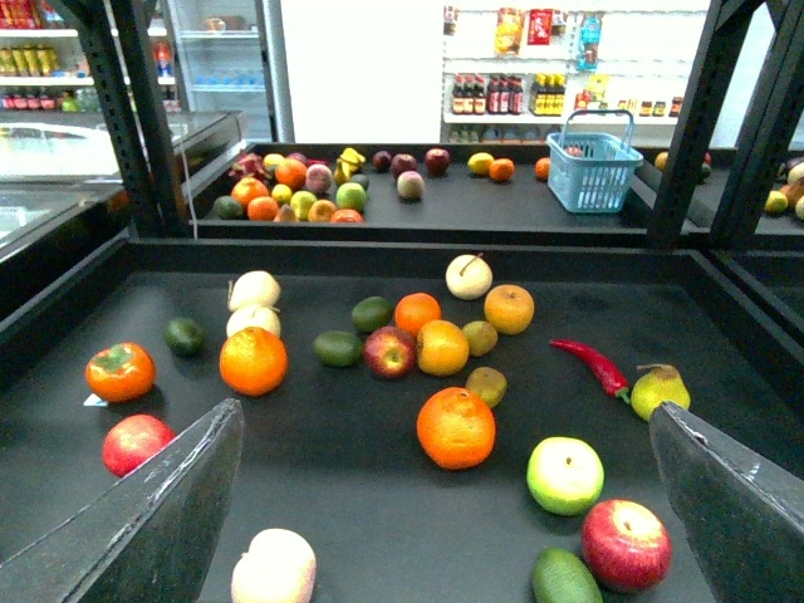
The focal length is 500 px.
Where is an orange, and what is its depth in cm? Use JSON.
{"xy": [456, 426], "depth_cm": 58.5}
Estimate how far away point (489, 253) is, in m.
1.044
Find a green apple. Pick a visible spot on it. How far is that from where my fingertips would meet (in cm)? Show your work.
Where the fingertips would meet: pixel (441, 419), depth ≈ 10.0 cm
Green apple: pixel (564, 474), depth ≈ 54.6 cm
Ahead = object depth - fingertip depth = 54.6 - 10.0 = 44.6 cm
Right of the fingertips ≈ 17.1 cm
Down from the fingertips ≈ 16.0 cm
Straight-line distance = √(ahead² + right² + down²) = √(44.6² + 17.1² + 16.0²) = 50.4 cm
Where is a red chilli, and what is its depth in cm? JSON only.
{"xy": [609, 374], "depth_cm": 74.8}
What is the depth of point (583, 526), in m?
0.512
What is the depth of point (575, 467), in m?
0.547
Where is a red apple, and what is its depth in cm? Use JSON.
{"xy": [624, 543], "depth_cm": 47.0}
